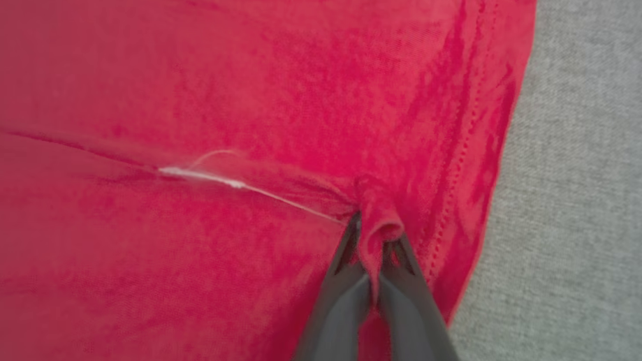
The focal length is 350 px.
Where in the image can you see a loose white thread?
[222,180]

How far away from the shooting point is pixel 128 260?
0.115 meters

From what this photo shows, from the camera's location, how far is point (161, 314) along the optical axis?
4.27 inches

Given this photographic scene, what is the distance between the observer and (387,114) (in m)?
0.109

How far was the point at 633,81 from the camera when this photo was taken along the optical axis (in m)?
0.098

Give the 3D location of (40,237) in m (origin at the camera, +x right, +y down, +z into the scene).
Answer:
(-0.095, 0.019, 0.123)

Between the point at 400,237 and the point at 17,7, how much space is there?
18.8 centimetres

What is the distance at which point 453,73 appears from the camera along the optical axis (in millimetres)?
106

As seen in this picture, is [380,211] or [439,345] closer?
[439,345]

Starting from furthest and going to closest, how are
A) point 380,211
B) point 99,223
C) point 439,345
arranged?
point 99,223, point 380,211, point 439,345

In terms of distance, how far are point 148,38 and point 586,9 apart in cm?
15.8

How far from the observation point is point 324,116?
4.44 inches

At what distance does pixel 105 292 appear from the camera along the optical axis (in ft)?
0.373

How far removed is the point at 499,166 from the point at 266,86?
8.0 centimetres

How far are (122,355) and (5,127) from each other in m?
0.099

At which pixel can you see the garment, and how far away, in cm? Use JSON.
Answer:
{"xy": [194, 80], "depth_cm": 12.7}

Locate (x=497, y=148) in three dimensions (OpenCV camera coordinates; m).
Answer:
(0.053, -0.010, 0.098)

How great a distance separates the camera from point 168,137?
12.3cm

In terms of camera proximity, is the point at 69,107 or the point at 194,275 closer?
the point at 194,275
